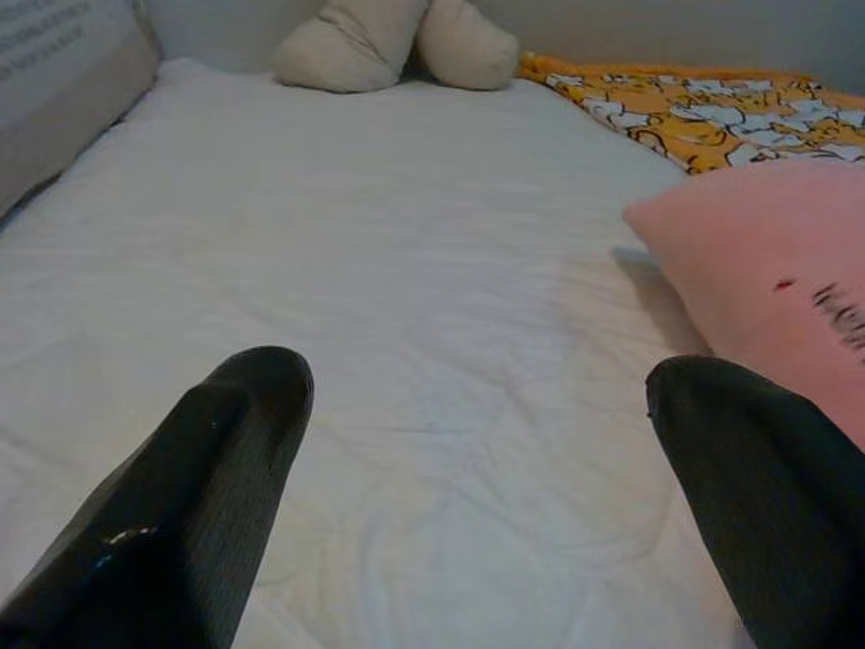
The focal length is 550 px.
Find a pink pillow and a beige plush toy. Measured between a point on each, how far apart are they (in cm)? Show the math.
Pink pillow: at (758, 244), depth ≈ 34.4 cm
Beige plush toy: at (353, 47), depth ≈ 95.8 cm
Difference across the image ≈ 55.6 cm
Depth difference = 95.8 - 34.4 = 61.4 cm
Distance = √(difference across the image² + depth difference²) = √(55.6² + 61.4²) = 82.8 cm
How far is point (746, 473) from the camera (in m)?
0.074
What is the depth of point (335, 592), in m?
0.249
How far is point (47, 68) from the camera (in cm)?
61.7
